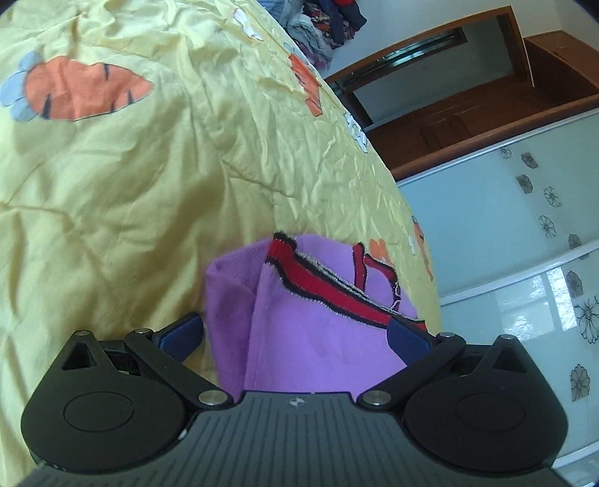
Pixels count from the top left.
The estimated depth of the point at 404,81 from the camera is 3.324 meters.
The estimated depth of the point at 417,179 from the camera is 1.493 meters.
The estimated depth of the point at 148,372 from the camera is 0.073 meters.
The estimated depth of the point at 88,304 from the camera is 0.094 meters.
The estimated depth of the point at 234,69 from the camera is 0.238 meters.
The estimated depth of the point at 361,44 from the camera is 1.771 meters.
